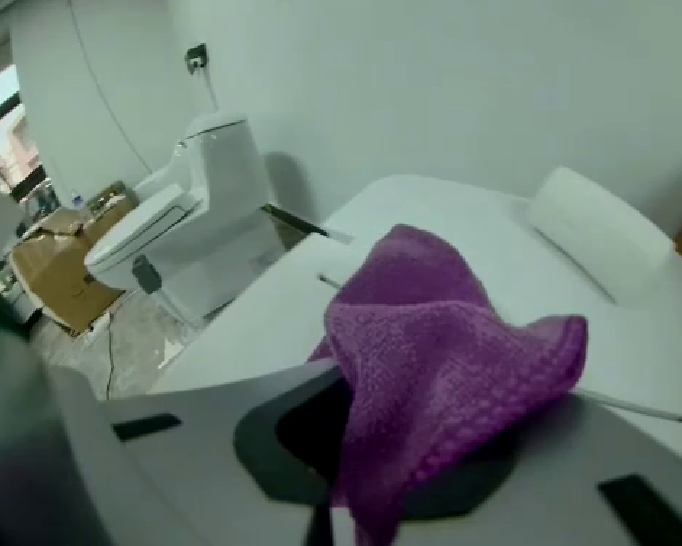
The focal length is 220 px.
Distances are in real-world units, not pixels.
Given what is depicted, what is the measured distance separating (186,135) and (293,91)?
1.716ft

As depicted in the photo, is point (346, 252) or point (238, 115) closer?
point (346, 252)

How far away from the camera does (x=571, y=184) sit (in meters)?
0.094

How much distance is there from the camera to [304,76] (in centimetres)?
46.9

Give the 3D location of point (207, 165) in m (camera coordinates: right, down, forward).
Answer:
(-0.404, -0.302, 0.565)

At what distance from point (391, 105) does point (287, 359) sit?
48.0 cm

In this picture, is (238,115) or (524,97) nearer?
(524,97)

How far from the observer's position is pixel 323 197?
759 mm

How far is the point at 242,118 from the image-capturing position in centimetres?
56.1

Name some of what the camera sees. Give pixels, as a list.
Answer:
- purple cloth (452,378)

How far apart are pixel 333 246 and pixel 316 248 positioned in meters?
0.017

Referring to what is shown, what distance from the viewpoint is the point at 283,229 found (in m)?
1.139

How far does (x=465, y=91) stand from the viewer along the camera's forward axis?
24.9cm

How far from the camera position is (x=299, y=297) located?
0.540 ft

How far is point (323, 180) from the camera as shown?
2.310 feet

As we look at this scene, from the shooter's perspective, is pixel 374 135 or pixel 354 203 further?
pixel 374 135

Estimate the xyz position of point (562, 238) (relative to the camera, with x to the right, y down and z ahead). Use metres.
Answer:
(0.161, -0.022, 0.110)

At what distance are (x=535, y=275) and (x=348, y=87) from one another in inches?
21.21
